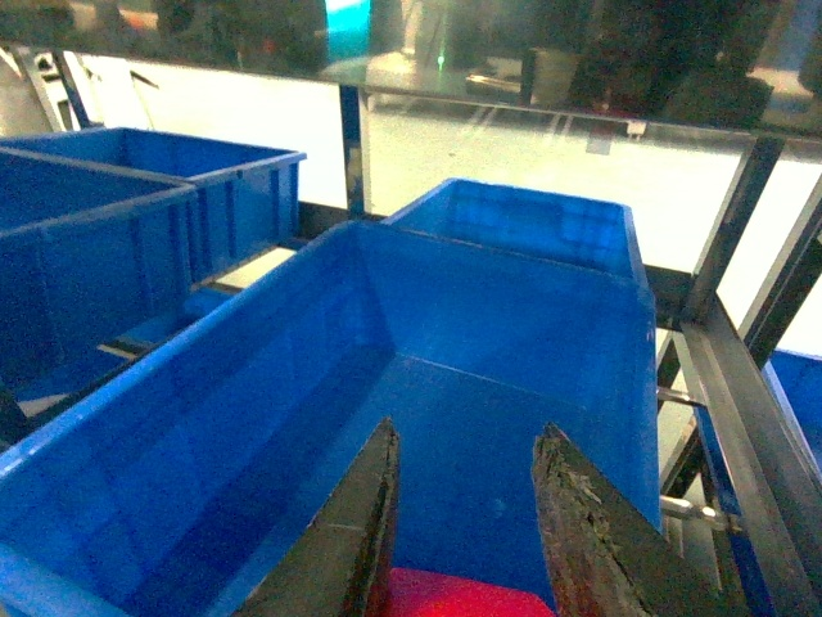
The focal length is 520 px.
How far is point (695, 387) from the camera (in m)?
0.758
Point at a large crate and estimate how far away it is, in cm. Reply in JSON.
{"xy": [563, 228], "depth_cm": 92.8}
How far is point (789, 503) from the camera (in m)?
0.510
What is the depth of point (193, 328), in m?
0.365
